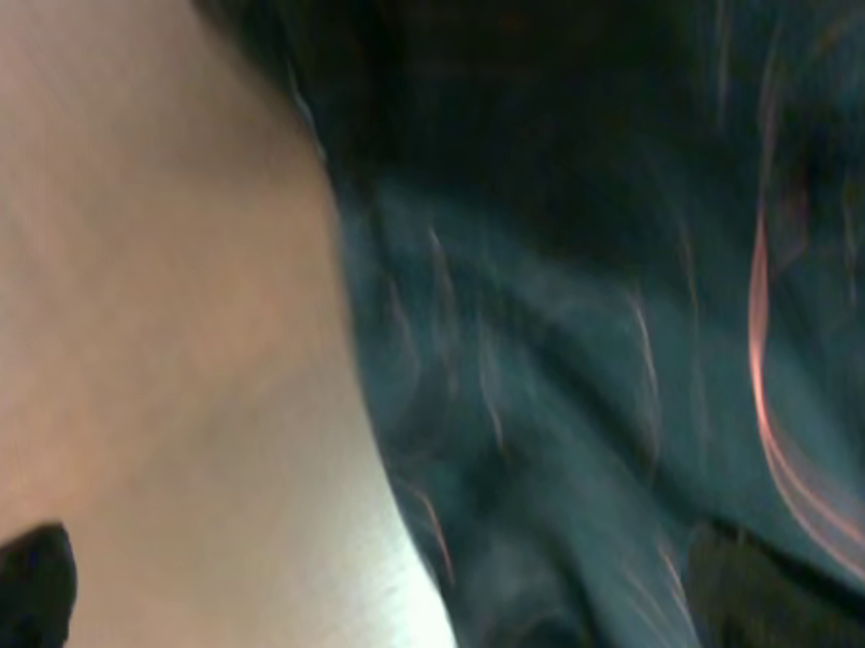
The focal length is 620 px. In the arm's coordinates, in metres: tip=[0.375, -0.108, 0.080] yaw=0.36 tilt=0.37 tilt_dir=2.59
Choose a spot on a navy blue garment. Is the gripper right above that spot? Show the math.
Navy blue garment: at (662, 185)
Where the gripper would land: (447, 424)
Error right in the picture: about 0.053 m
Error up in the picture: about 0.065 m
Picture right, in the arm's axes = (cos(yaw), sin(yaw)) = (cos(0.36), sin(0.36)) = (0.936, 0.352)
Picture up, in the arm's axes = (-sin(yaw), cos(yaw)) = (-0.352, 0.936)
Move = error right * picture right + error up * picture up = 0.053 * (0.936, 0.352) + 0.065 * (-0.352, 0.936) = (0.027, 0.079) m
Goal = tip + move = (0.375, -0.108) + (0.027, 0.079) = (0.402, -0.029) m
Length of the move = sqrt(0.027^2 + 0.079^2) = 0.083 m
Lined up (within 0.02 m)? 0.083 >= 0.02, so no
